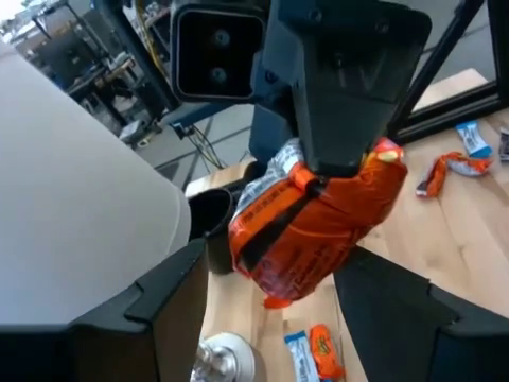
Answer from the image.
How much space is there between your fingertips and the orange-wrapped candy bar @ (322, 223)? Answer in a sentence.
The orange-wrapped candy bar @ (322, 223) is located 25 mm from the end effector's fingertips.
